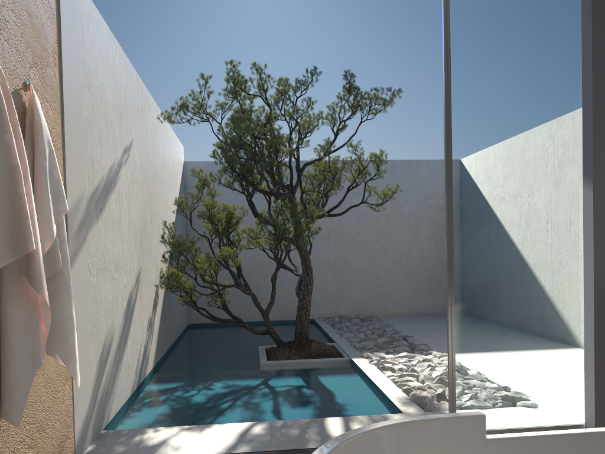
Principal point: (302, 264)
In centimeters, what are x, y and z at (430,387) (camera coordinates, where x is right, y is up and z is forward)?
(108, -103, 440)

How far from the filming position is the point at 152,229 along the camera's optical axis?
18.8 feet

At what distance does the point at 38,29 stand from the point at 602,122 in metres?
3.27

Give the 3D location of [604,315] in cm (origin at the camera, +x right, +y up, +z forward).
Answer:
(188, -31, 327)

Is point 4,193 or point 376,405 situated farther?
point 376,405

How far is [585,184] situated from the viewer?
331 centimetres

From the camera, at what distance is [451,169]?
3.24 meters

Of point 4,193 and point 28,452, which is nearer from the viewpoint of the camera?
point 4,193

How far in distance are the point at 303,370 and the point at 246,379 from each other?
65cm

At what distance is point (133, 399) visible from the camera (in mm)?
4561

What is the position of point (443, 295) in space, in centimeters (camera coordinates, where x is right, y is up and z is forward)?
(252, -55, 935)

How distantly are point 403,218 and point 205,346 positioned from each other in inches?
167

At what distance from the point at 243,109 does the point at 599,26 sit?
10.8ft

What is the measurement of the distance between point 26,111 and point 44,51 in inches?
18.5

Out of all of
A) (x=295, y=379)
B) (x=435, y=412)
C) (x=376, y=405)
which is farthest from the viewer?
(x=295, y=379)

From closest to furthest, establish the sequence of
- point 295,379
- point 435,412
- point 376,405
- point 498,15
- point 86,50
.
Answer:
point 498,15, point 86,50, point 435,412, point 376,405, point 295,379

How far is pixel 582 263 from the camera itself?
3363mm

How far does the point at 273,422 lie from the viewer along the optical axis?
3713 mm

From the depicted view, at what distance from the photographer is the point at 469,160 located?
3.27 meters

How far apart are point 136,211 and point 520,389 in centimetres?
360

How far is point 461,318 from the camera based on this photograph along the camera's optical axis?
3.29 meters

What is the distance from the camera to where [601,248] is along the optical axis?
3.25m

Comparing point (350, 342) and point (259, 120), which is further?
point (350, 342)
